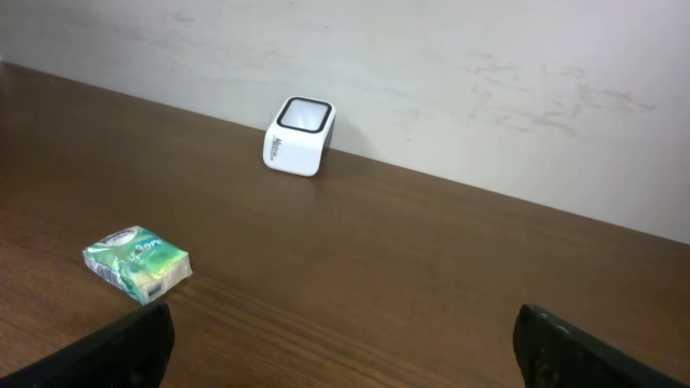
Grasp planning: width of the scanner?

9.5 centimetres

Measure the straight-line distance from the packet located at x=137, y=264 to the scanner located at x=299, y=137.

29.2 centimetres

Pick the nearer of the packet and the scanner.

the packet

